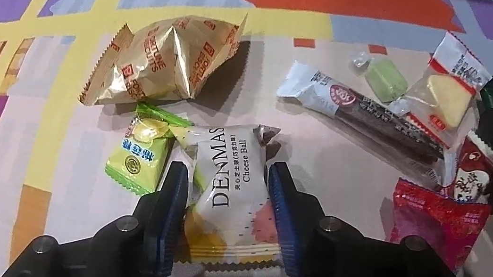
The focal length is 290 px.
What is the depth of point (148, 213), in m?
0.081
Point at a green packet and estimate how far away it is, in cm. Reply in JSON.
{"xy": [135, 164], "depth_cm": 13.8}
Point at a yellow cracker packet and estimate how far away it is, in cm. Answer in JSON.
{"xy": [169, 58], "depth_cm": 13.3}
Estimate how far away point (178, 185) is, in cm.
9.9
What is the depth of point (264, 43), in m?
0.178
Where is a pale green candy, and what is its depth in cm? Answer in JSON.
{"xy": [387, 81], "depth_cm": 15.0}
